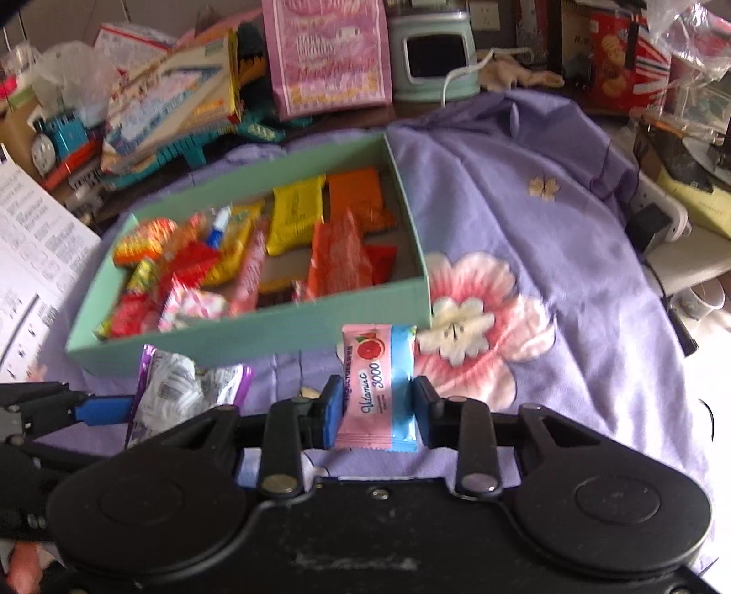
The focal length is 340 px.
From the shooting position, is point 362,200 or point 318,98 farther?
point 318,98

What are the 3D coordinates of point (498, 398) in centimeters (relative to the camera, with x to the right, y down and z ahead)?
(8.4, 6.7, 21.9)

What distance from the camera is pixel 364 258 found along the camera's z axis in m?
0.286

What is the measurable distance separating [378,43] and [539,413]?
0.622 m

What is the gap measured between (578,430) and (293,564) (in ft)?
0.233

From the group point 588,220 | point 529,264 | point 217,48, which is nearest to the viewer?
point 529,264

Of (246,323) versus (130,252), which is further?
(130,252)

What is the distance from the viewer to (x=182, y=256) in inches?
12.74

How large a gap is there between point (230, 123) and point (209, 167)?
3.65 inches

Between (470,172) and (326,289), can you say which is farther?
(470,172)

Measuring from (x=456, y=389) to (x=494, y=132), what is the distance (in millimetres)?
405

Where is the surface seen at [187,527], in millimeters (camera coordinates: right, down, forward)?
(-31, 36, 39)

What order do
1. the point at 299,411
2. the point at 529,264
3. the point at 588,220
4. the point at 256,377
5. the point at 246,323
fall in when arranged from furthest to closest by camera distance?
the point at 588,220, the point at 529,264, the point at 256,377, the point at 246,323, the point at 299,411

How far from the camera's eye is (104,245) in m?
0.482

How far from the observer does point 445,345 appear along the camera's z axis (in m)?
0.255

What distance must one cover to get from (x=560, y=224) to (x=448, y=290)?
15.9 cm

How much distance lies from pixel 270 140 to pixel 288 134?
3.9 centimetres

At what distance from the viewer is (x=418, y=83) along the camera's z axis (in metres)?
0.525

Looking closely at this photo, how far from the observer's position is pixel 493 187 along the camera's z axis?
0.362 metres

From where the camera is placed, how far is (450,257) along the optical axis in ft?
1.007

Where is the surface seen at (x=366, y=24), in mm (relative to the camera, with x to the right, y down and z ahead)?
(-20, -463, 428)

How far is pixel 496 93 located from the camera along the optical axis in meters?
0.409

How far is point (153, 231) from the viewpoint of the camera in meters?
0.358
